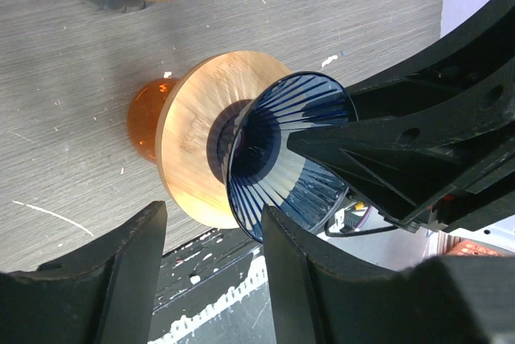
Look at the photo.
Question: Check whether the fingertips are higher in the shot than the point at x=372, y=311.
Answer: yes

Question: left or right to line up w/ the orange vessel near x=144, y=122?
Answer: left

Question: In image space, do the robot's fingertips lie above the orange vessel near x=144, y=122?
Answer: no

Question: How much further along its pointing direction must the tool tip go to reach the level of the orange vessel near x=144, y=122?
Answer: 14.6 cm

